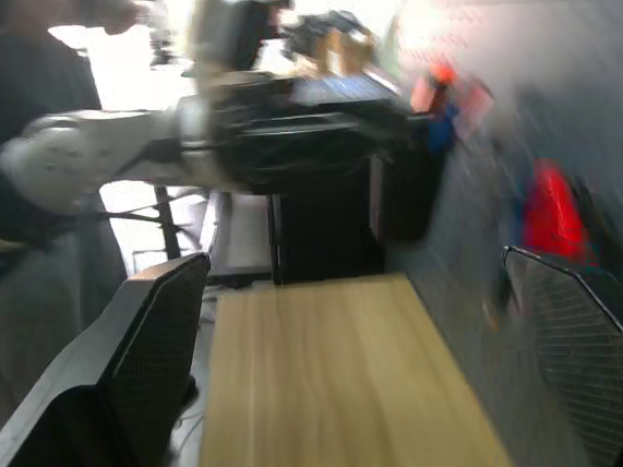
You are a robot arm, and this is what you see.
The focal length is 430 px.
### How far away from the viewer does the spot at (104, 367) sit?
Options: 9.8 cm | 6.3 cm | 4.1 cm | 2.6 cm
6.3 cm

### From the camera's point of view, which is nearer: the spot at (212, 464) or the spot at (18, 227)?
Options: the spot at (212, 464) | the spot at (18, 227)
the spot at (18, 227)

### Is the spot at (228, 44) farther from the camera than the spot at (18, 186), or is it the other way around?
Options: the spot at (228, 44) | the spot at (18, 186)
the spot at (18, 186)

### Compared with the spot at (580, 400), is the spot at (441, 333) farther from the camera?
Options: No | Yes
Yes

### I'd like to know the distance between the spot at (580, 400) and the spot at (228, 44).
Options: 21.7 cm | 10.2 cm | 46.5 cm | 4.8 cm
21.7 cm

